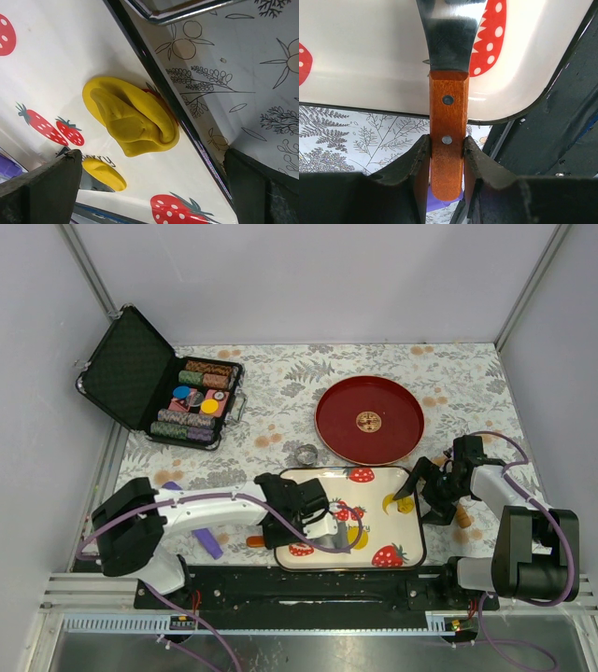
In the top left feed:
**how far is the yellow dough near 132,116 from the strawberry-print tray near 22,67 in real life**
11.1 cm

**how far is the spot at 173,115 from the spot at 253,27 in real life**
5.8 cm

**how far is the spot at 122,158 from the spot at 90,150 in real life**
4.2 cm

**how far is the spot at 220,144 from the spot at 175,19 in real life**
8.8 cm

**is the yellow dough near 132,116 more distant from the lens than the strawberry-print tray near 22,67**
no

